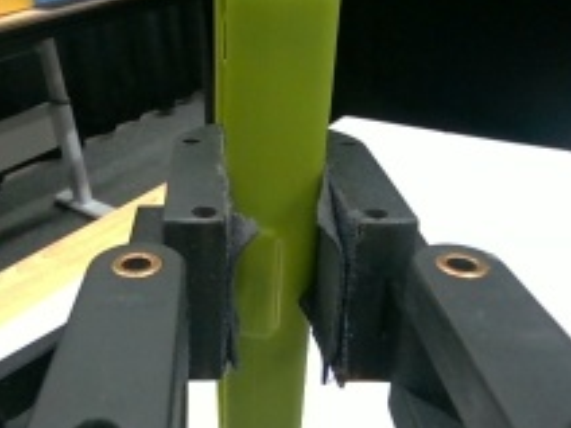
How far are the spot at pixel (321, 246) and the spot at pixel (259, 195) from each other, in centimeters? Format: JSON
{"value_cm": 1.3}

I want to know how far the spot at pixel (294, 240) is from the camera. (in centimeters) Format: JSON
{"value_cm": 9.9}

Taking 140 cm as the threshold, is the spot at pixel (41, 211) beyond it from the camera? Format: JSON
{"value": true}

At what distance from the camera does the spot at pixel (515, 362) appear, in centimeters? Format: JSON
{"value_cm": 6.6}

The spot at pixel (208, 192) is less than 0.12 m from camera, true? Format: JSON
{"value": true}

